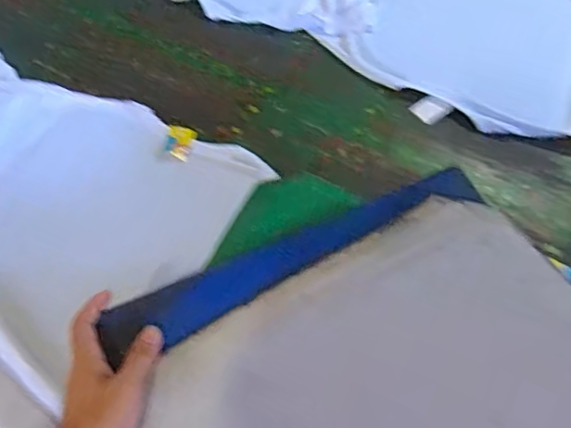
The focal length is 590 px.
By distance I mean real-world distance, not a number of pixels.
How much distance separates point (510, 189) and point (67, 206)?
26.69 inches

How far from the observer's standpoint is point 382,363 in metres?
0.520

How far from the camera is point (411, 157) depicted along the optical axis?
96.3 cm

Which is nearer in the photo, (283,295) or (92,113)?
(283,295)

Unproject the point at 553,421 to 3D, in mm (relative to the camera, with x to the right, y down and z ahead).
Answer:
(214, 164, 502)

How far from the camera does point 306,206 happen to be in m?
0.622

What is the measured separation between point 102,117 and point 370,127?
43.4 centimetres

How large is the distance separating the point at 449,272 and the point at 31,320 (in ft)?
1.615

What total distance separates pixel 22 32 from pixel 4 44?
44mm

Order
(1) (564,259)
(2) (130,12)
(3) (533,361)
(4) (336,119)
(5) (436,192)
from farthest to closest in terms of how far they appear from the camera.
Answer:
(2) (130,12), (4) (336,119), (1) (564,259), (5) (436,192), (3) (533,361)

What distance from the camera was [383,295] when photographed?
0.537 m

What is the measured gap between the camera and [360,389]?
51.7 cm

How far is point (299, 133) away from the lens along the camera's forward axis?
949mm

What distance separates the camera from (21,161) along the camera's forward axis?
83.4 centimetres

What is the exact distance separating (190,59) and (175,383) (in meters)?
0.671

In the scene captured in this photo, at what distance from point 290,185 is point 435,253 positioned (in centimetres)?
16.6

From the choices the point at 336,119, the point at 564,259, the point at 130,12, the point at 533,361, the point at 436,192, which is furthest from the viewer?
the point at 130,12

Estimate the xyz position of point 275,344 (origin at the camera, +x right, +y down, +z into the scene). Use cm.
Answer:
(-0.9, 11.3, 52.9)

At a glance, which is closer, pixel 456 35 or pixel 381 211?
pixel 381 211

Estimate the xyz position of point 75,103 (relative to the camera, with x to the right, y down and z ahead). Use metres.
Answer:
(-0.329, -0.173, 0.893)

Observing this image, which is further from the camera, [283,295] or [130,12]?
[130,12]

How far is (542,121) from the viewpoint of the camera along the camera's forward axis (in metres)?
1.009

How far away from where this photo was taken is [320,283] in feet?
1.812
